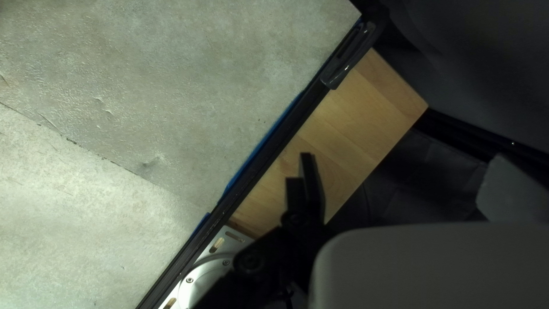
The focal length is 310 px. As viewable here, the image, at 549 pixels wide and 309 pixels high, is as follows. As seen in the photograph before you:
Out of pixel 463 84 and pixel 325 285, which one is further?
pixel 463 84

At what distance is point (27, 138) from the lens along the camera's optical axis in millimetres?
326

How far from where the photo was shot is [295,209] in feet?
0.37

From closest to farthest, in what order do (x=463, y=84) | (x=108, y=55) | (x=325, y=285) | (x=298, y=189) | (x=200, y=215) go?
(x=325, y=285), (x=298, y=189), (x=108, y=55), (x=463, y=84), (x=200, y=215)

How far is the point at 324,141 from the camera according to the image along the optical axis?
0.40m

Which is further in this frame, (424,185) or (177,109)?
(424,185)

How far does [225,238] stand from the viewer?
415 millimetres

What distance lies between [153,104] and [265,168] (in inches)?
5.88

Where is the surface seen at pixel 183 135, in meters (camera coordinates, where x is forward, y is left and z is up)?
(0.360, 0.108, 0.023)

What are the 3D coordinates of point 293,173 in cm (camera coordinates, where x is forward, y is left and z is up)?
(40.6, -2.5, -2.5)

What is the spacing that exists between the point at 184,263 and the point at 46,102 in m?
0.25

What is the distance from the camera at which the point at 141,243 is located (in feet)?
1.32

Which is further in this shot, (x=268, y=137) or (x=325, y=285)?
(x=268, y=137)

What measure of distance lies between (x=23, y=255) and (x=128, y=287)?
132 millimetres

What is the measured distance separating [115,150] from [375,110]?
1.061 ft

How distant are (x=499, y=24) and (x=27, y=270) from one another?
568 mm

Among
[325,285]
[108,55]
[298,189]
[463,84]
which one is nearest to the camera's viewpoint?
[325,285]

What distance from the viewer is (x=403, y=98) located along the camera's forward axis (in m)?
0.40

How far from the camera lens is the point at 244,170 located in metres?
0.39

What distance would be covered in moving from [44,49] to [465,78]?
1.417 feet

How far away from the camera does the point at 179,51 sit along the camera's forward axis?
326mm

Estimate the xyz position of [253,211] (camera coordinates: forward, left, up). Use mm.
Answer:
(418, 29, -77)

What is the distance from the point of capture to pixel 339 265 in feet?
0.24
